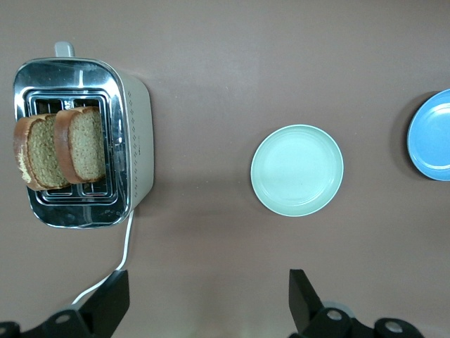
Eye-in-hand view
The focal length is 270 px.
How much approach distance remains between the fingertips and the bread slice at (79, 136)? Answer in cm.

21

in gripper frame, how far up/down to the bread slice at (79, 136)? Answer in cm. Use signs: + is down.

-9

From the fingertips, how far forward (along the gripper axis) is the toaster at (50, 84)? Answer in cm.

22

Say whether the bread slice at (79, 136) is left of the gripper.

Yes.

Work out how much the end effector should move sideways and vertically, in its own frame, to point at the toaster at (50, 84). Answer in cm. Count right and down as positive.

-23, -16

